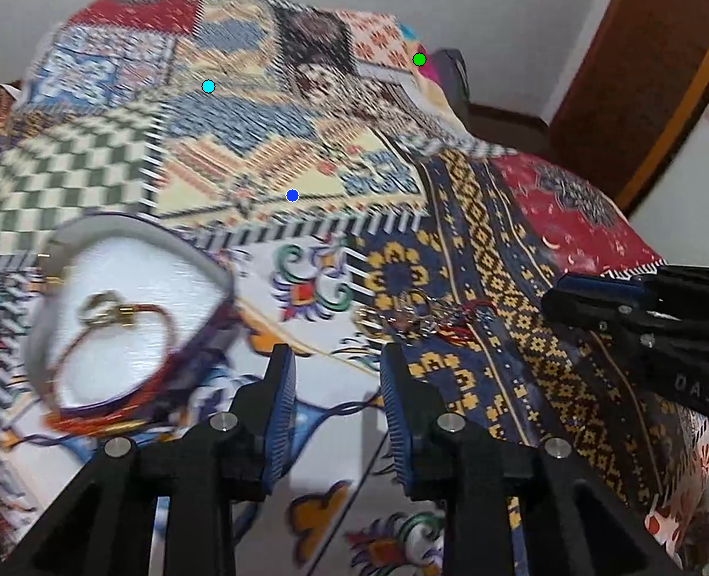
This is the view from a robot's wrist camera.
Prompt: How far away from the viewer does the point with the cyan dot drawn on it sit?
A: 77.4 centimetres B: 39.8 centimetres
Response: B: 39.8 centimetres

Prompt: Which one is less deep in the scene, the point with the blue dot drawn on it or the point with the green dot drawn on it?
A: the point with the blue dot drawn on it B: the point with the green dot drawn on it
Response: A: the point with the blue dot drawn on it

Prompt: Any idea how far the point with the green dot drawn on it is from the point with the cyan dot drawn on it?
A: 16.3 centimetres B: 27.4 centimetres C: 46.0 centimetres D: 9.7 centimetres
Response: C: 46.0 centimetres

